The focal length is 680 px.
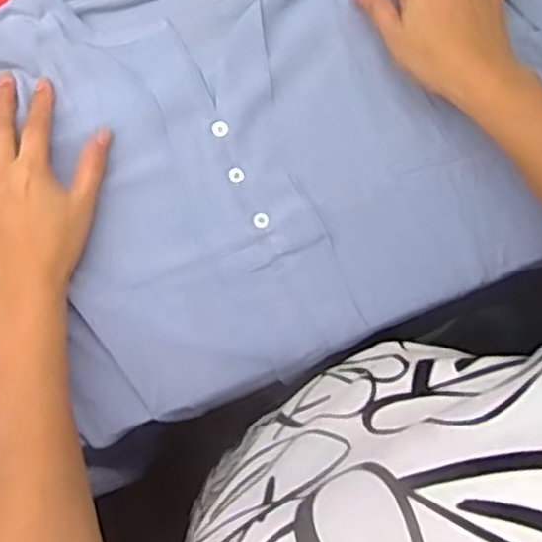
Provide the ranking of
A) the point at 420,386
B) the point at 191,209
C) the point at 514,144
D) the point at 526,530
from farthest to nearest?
1. the point at 191,209
2. the point at 514,144
3. the point at 420,386
4. the point at 526,530

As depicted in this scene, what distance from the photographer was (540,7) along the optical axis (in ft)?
1.605

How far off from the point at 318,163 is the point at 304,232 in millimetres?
51

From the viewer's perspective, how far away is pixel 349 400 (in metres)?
0.360

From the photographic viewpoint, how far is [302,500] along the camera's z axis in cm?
28.3

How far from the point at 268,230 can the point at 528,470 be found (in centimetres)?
25.7

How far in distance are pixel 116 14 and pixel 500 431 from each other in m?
0.371

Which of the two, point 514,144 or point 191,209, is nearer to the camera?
point 514,144

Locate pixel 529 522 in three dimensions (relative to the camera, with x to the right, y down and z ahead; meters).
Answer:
(0.084, 0.079, 0.254)

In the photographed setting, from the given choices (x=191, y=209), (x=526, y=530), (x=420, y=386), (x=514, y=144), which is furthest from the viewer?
(x=191, y=209)

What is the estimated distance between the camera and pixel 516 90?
43.1 cm

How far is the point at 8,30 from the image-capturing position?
46.1 cm

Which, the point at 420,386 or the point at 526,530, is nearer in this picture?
the point at 526,530

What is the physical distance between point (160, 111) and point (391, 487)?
303mm

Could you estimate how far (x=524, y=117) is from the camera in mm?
428

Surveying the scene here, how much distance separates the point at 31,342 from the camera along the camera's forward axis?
1.359ft

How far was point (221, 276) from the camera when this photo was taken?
1.582 feet

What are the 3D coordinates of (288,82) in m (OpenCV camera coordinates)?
(0.013, -0.138, 0.482)

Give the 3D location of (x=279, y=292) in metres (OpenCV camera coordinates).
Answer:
(0.005, 0.012, 0.486)

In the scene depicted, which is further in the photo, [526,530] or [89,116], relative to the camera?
[89,116]

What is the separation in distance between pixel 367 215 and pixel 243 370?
0.456ft

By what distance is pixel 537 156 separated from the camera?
1.406 feet

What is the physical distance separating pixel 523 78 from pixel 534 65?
0.073m
